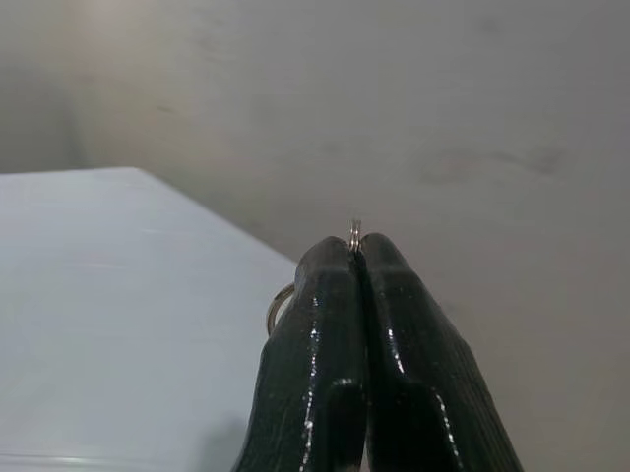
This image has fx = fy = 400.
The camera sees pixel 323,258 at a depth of 82 mm.
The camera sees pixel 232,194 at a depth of 840 mm.
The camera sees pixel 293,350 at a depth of 60 mm.
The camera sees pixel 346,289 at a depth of 71 mm.
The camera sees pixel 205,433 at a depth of 235 mm.
